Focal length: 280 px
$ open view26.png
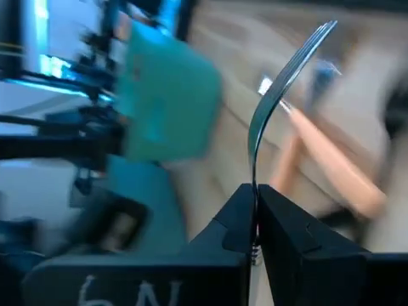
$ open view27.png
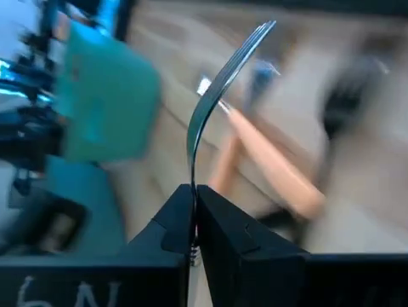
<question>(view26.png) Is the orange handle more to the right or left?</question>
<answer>right</answer>
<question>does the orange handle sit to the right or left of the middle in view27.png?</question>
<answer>right</answer>
